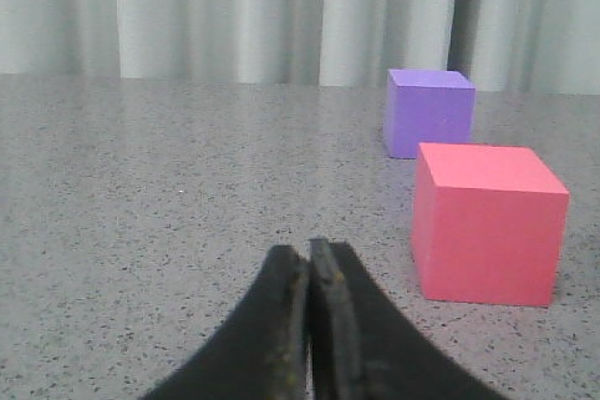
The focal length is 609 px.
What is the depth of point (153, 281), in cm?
30.6
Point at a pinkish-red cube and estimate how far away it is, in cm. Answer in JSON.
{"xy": [489, 221], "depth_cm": 28.4}
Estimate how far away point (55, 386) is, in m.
0.235
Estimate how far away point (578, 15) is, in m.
0.703
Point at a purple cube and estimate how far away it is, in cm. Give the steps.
Pixel: (428, 111)
Endpoints: (387, 113), (474, 116)
Span in pixels = √((474 − 387)² + (116 − 113)²) = 87 px
True span ≈ 6.7 cm
Depth = focal length × true span / span in pixels = 609 × 6.7 / 87 = 46.9 cm
